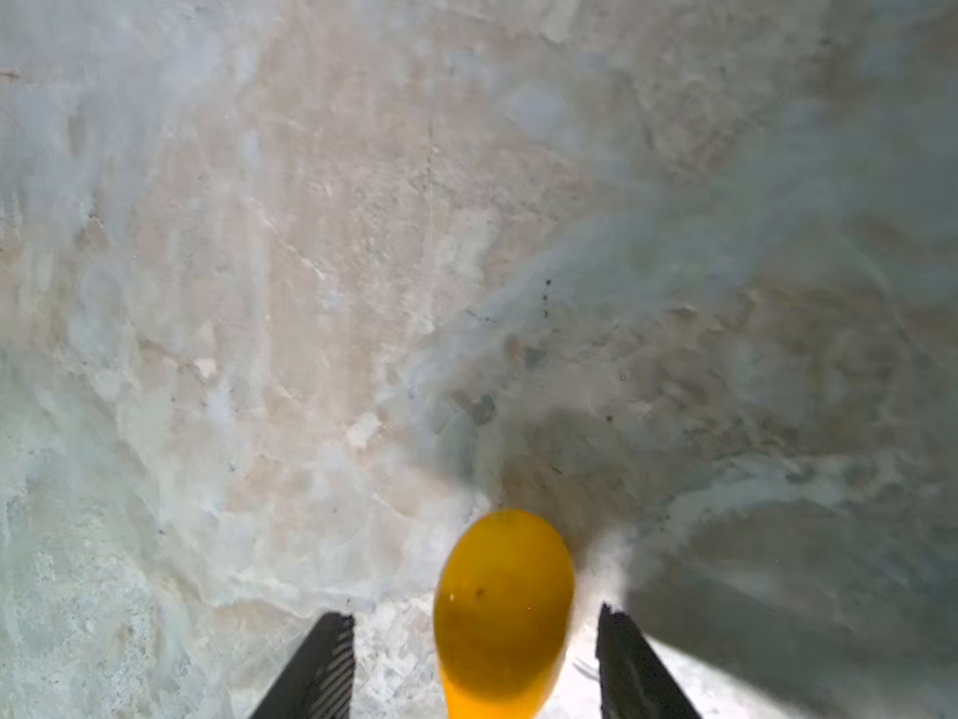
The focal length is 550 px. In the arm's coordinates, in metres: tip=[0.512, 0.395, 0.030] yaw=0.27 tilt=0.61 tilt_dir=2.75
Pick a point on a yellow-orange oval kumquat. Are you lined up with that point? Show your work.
Yellow-orange oval kumquat: pixel (504, 625)
Where the gripper would land if lowered vertically: (463, 644)
Offset right in the image ≈ 0.008 m
Offset up in the image ≈ 0.005 m
Image right, in the arm's axes = (cos(yaw), sin(yaw)) = (cos(0.27), sin(0.27)) = (0.964, 0.267)
Image up, in the arm's axes = (-sin(yaw), cos(yaw)) = (-0.267, 0.964)
Move = offset right × image right + offset up × image up = 0.008 × (0.964, 0.267) + 0.005 × (-0.267, 0.964) = (0.006, 0.007) m
New position = tip + move = (0.512, 0.395) + (0.006, 0.007) = (0.518, 0.402) m
Distance to move = √(0.006² + 0.007²) = 0.009 m
Lined up (within 0.02 m)? 0.009 < 0.02, so yes
